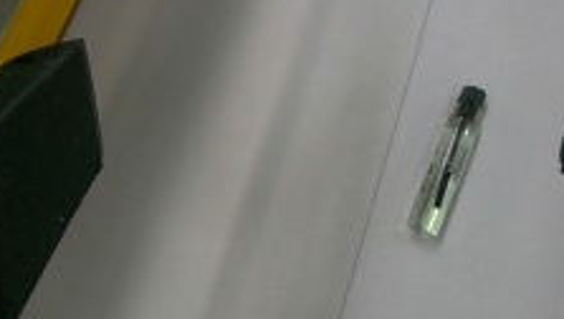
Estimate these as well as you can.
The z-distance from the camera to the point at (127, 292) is 20.0 centimetres.
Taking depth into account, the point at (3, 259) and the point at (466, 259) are 14.0 centimetres apart.
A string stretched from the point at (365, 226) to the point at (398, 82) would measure 5.4 centimetres.
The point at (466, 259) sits 17.4 centimetres from the camera.
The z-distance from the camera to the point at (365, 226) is 18.5 centimetres.
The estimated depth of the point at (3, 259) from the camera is 7.3 centimetres.
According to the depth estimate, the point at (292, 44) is 21.2 centimetres from the camera.
